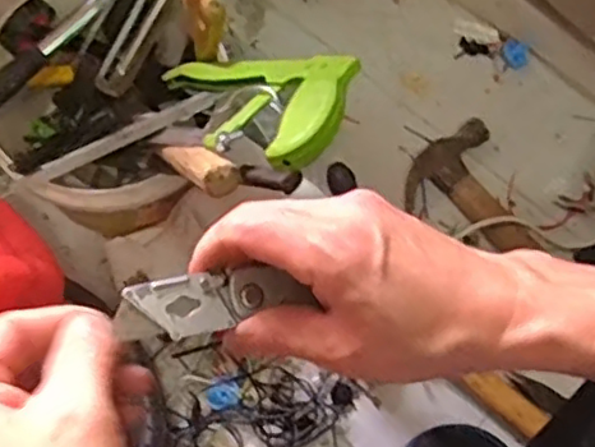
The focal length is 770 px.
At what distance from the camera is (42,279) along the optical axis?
24.94 inches

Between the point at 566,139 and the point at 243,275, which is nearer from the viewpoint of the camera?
the point at 243,275

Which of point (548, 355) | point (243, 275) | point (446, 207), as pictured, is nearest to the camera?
point (548, 355)

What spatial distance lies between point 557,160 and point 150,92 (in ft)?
1.475

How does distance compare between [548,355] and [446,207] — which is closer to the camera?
[548,355]

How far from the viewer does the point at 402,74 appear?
0.904 m

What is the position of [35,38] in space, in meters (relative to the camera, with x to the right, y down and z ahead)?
(-0.249, -0.173, 0.731)

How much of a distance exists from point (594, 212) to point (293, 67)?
1.377ft

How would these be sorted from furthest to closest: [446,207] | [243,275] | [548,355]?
[446,207]
[243,275]
[548,355]

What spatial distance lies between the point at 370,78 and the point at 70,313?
0.635 metres

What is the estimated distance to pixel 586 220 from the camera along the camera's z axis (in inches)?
33.08

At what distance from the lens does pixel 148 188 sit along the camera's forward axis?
68.8 centimetres

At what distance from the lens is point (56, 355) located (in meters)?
0.297

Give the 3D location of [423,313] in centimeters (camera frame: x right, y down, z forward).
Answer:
(5.1, 3.7, 31.3)

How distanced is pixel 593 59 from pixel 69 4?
0.549m

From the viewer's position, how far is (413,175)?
847mm

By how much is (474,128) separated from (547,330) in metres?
0.557

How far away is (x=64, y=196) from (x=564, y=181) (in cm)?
52.9

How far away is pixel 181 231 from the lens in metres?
0.787

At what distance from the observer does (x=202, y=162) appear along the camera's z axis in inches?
22.02

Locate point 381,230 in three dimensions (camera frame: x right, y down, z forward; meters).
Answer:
(0.034, 0.004, 0.321)

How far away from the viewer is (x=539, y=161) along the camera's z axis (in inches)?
34.09
